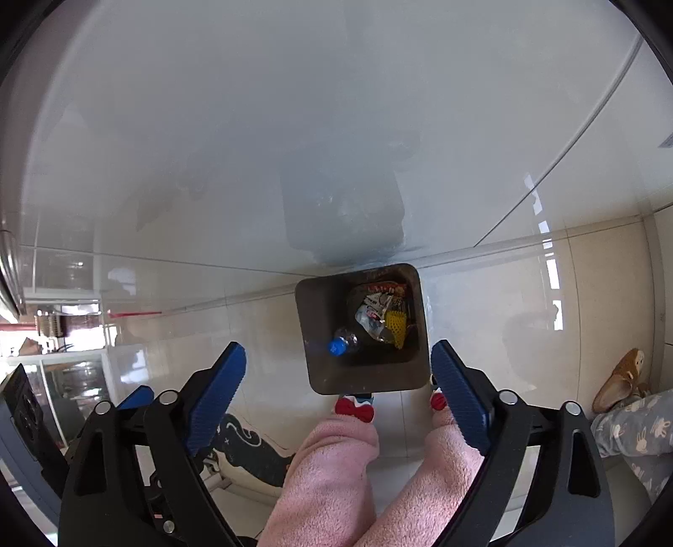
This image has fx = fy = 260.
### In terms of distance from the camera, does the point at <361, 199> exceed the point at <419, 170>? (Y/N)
Y

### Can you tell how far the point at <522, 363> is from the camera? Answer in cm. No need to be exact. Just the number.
55

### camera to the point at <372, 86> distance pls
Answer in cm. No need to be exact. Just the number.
7

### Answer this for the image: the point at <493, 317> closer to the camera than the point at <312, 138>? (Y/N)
N

